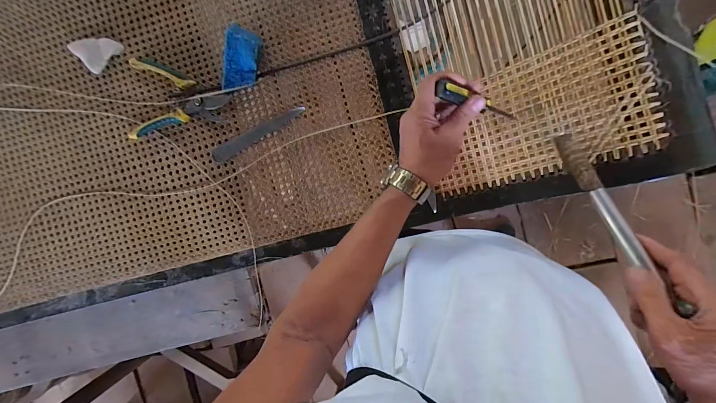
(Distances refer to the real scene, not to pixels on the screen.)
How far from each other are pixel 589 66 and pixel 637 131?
101 mm

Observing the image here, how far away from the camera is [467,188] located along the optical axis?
1.703 feet

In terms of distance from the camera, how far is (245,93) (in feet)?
1.766

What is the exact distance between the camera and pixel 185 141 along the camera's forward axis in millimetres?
554

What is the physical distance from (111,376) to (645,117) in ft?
4.240

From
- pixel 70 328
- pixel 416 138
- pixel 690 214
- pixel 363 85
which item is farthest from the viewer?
pixel 690 214

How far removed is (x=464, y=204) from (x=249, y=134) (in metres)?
0.394

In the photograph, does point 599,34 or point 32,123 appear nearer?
point 599,34

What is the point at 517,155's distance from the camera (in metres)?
0.474

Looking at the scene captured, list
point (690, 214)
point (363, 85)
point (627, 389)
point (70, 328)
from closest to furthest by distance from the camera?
point (627, 389) → point (363, 85) → point (70, 328) → point (690, 214)

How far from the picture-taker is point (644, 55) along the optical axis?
0.376 metres

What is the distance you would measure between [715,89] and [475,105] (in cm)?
124.6

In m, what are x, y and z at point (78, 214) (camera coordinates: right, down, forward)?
(-0.530, 0.025, 0.587)

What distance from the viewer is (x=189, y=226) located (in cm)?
55.8

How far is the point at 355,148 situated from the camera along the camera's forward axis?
538 mm

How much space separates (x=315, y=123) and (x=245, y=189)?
17.1 centimetres

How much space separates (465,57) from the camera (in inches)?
19.25

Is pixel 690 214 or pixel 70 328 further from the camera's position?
pixel 690 214

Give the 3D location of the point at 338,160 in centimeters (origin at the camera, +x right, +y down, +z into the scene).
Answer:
(-3.4, -7.2, 53.9)

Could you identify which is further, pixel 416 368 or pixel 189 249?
pixel 189 249

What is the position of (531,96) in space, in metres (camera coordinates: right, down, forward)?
(0.250, -0.152, 0.446)

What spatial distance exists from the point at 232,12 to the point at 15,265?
627 millimetres

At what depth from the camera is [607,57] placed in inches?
15.52
